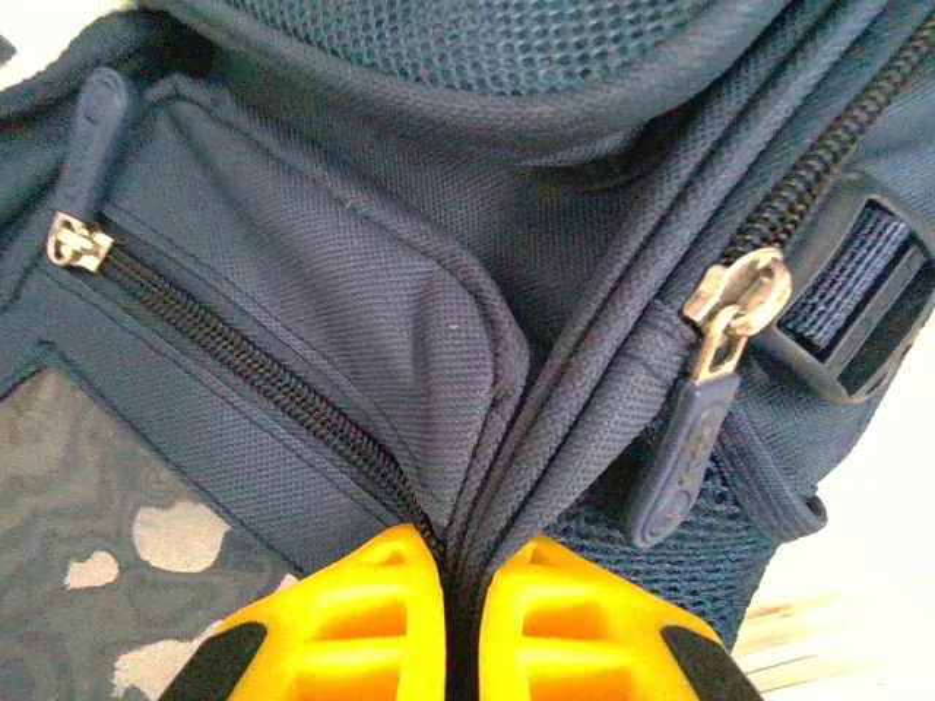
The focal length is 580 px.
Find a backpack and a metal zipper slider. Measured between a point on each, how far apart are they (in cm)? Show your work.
Backpack: pixel (674, 218), depth ≈ 7.6 cm
Metal zipper slider: pixel (738, 298), depth ≈ 7.6 cm
Offset in the image plane ≈ 1.4 cm
Depth offset = 7.6 - 7.6 = 0.0 cm
Distance = √(offset in the image plane² + depth offset²) = √(1.4² + 0.0²) = 1.4 cm
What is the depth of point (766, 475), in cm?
9.9
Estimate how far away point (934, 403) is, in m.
0.183
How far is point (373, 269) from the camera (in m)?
0.104
